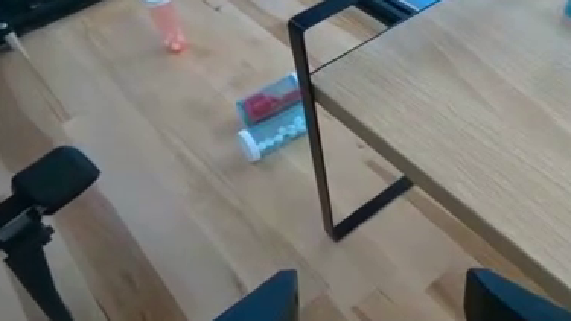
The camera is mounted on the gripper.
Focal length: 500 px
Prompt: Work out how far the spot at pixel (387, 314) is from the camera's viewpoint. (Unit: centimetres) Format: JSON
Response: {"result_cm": 31.7}

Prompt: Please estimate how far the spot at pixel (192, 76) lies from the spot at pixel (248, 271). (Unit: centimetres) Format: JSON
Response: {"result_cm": 23.3}

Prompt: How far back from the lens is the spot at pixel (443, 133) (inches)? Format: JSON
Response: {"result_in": 8.5}

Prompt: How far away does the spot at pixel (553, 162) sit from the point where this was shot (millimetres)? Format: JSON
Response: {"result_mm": 196}

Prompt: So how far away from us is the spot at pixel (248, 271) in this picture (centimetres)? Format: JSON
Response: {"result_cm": 35.5}

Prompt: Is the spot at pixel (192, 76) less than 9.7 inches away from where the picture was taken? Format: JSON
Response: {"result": false}

